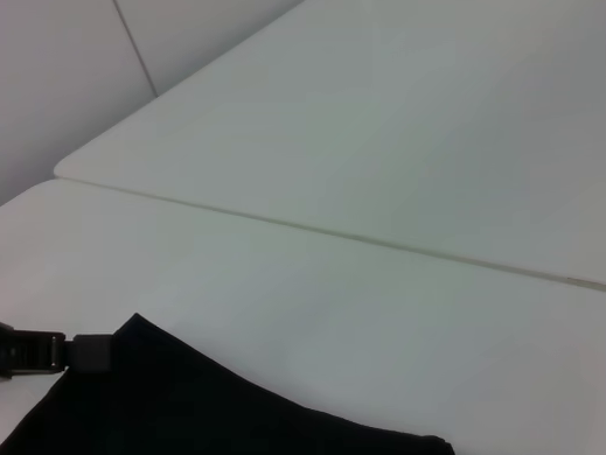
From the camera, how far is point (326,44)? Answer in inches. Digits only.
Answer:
32.0
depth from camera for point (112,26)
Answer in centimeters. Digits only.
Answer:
80.6
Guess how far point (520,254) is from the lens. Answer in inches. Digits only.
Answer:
15.9
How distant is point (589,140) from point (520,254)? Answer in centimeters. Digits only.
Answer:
12.8
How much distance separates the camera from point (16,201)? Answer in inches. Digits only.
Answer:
27.6
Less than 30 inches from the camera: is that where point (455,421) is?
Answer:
Yes
